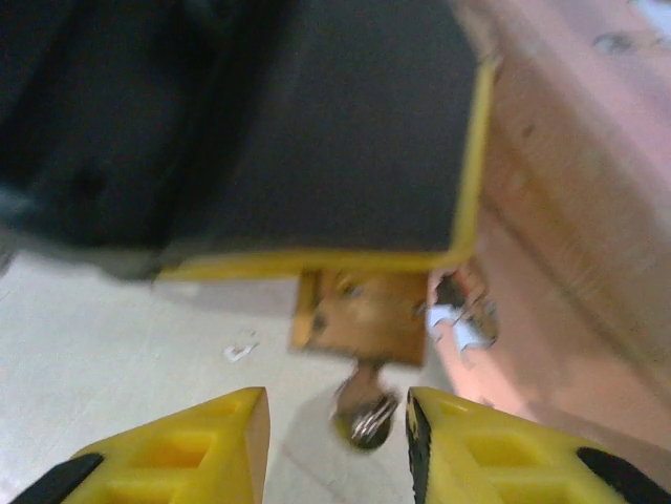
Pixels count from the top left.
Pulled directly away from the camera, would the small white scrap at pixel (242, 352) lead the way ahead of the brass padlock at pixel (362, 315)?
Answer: yes
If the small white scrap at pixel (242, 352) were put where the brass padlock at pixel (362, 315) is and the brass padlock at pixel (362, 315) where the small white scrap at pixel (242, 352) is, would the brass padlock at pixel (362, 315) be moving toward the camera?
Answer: no
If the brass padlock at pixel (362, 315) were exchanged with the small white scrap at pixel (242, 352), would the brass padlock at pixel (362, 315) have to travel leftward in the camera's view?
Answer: yes
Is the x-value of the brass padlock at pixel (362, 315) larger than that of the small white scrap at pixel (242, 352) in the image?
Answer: yes
